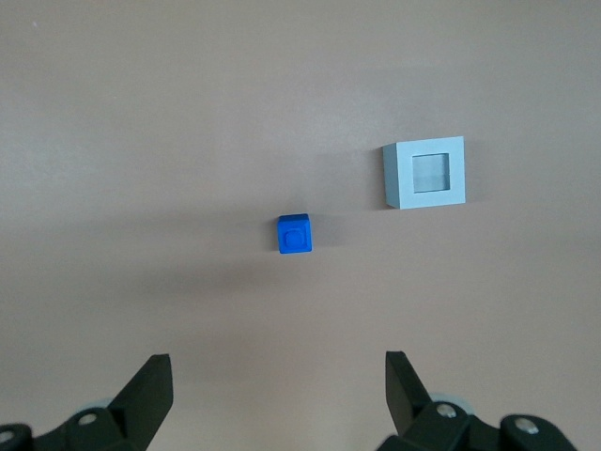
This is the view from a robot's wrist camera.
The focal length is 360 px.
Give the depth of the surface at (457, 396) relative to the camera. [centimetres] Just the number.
62.3
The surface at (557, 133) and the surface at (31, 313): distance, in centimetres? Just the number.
88.7
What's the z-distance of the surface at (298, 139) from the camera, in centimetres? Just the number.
55.3
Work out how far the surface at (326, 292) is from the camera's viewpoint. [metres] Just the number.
0.590
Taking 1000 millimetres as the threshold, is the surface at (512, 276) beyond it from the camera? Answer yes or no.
no
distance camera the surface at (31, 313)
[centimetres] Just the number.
58.3
